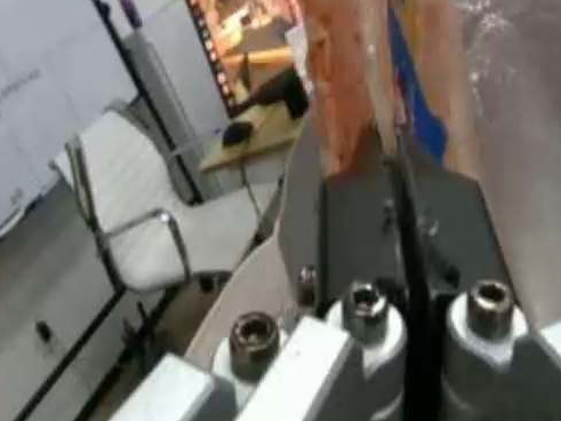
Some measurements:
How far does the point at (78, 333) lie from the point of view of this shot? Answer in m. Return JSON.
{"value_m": 2.91}
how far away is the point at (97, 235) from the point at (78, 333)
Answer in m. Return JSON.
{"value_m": 0.86}
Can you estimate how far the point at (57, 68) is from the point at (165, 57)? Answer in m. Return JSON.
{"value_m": 0.57}
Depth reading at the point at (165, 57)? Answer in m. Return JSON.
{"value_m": 3.12}
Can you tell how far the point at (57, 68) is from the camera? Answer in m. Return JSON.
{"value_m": 2.77}
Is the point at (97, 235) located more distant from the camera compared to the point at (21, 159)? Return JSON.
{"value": false}
